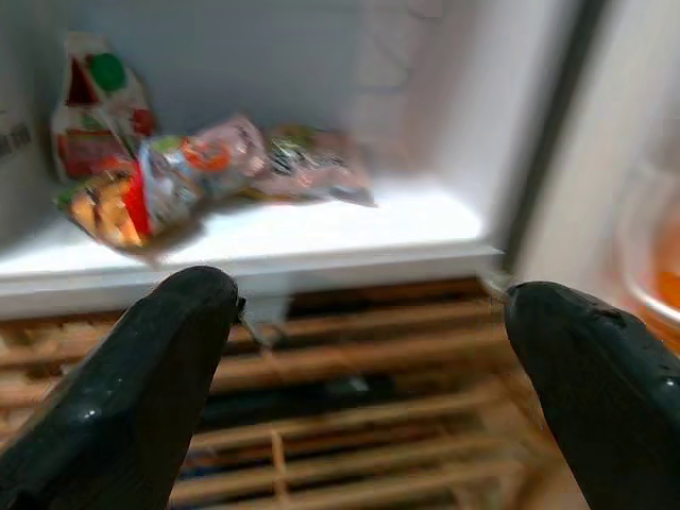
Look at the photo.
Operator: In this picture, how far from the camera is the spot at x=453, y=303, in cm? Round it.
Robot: 36 centimetres.
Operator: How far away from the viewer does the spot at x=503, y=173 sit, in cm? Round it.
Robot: 31 centimetres.
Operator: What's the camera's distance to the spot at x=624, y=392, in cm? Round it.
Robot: 6 centimetres.
